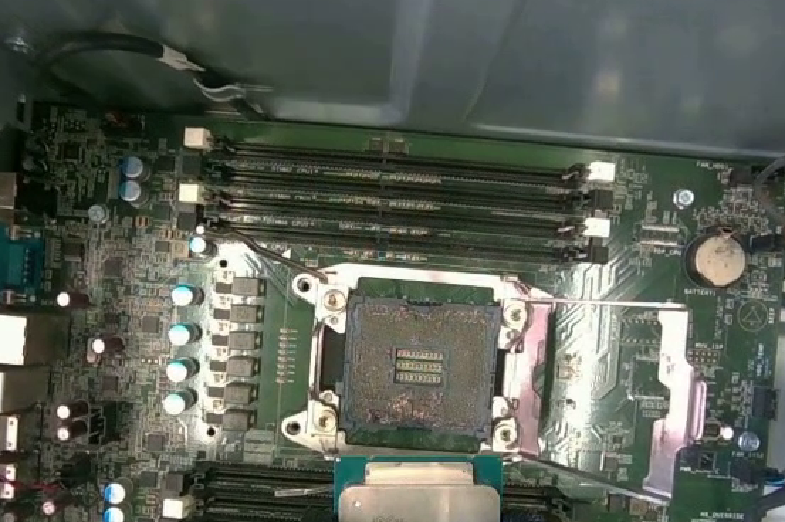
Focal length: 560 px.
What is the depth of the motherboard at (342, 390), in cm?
22.2
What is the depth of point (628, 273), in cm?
22.3
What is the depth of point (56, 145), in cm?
21.9
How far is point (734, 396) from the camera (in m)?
0.23
